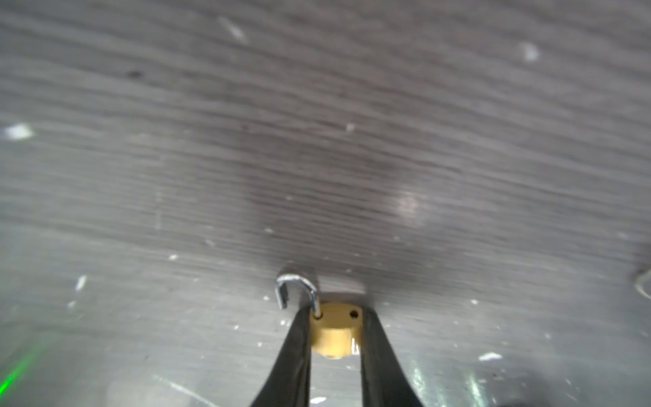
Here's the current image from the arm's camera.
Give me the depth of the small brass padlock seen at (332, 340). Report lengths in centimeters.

7.5 centimeters

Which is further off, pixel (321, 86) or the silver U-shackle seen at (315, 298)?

The silver U-shackle seen at (315, 298)

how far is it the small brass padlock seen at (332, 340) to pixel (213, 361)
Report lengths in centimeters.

8.5 centimeters

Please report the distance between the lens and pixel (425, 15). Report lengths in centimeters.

4.5 centimeters

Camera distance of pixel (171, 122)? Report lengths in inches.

2.2 inches

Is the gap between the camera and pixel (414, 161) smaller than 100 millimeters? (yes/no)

Yes

